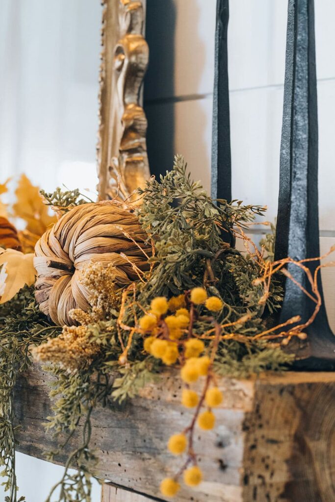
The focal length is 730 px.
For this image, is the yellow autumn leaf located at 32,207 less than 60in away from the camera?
yes

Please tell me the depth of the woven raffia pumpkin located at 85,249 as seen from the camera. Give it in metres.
About 0.686m from the camera.

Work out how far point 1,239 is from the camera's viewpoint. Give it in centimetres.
Close to 87.6cm.

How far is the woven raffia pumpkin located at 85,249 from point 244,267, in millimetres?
They're about 153mm apart.

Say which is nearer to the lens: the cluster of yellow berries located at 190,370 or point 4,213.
The cluster of yellow berries located at 190,370, by the look of it.

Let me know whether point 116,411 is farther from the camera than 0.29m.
yes

